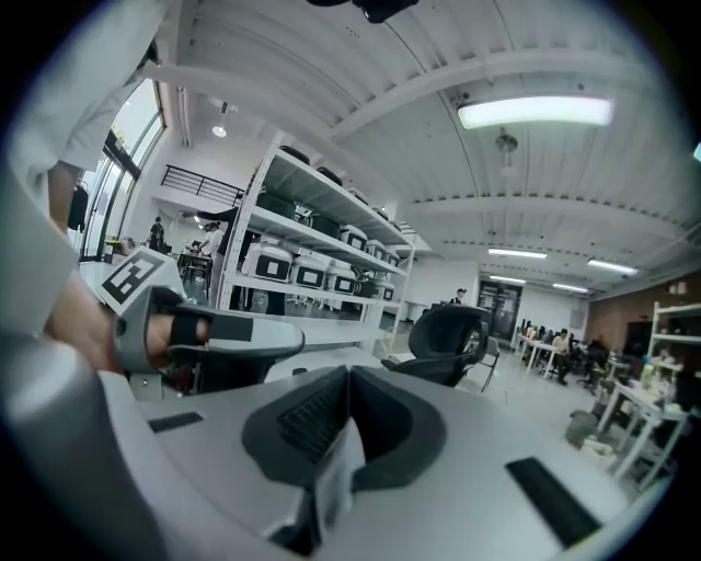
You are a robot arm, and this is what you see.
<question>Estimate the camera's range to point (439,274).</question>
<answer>~5.02m</answer>
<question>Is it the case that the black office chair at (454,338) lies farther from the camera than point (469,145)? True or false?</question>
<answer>false</answer>
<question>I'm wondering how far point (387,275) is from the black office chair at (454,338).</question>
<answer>~2.11m</answer>
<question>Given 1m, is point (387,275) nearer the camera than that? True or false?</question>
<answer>false</answer>
